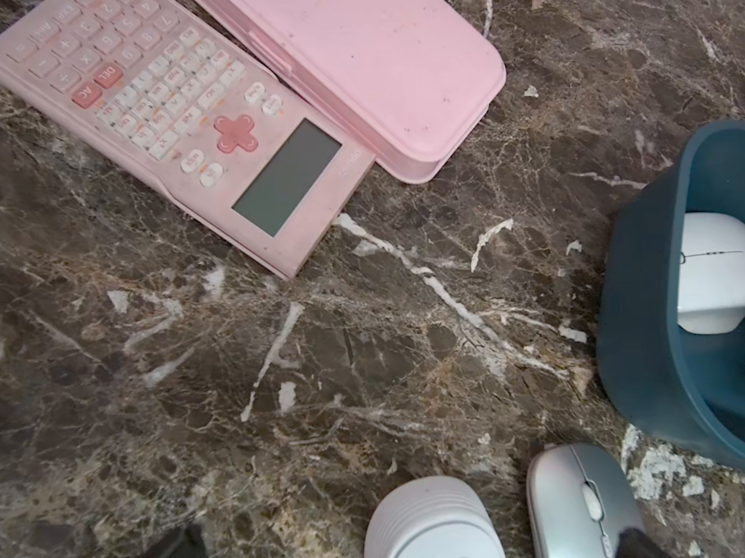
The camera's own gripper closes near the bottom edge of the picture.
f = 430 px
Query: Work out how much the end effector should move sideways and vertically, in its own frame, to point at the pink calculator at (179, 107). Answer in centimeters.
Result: 10.5 cm to the left, then 7.7 cm up
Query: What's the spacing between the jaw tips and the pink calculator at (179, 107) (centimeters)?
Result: 20.1 cm
